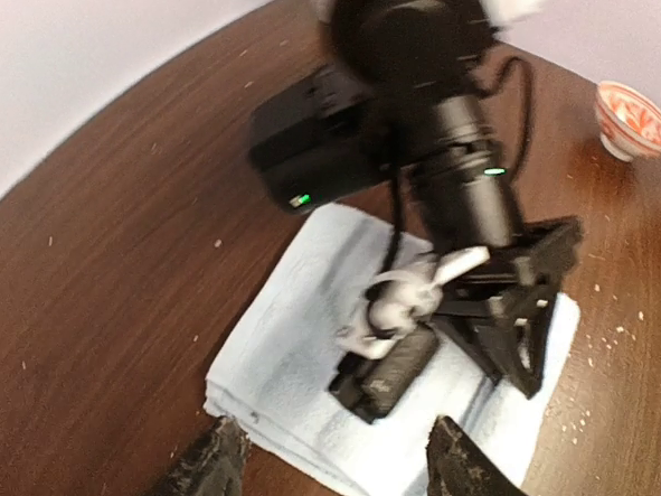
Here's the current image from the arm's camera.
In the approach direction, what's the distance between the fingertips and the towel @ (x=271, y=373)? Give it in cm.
About 11 centimetres.

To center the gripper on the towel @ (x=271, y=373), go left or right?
Left.

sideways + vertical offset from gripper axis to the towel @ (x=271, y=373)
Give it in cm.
Left by 4 centimetres and down by 8 centimetres.

